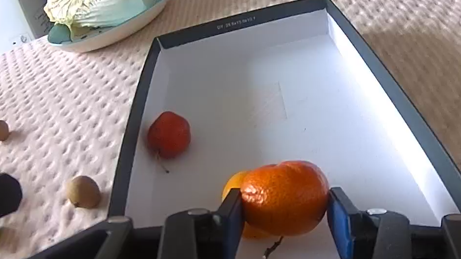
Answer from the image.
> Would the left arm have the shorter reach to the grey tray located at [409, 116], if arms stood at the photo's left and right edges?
No
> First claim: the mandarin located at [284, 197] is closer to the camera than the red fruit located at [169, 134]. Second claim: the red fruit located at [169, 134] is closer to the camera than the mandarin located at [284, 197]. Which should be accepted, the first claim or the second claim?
The first claim
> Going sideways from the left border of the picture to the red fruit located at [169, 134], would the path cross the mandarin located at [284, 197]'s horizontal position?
No
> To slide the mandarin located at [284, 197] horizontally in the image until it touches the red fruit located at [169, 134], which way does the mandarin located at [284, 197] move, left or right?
Left
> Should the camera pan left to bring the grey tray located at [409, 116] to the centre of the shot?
No
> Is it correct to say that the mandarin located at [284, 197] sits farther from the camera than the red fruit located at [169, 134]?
No
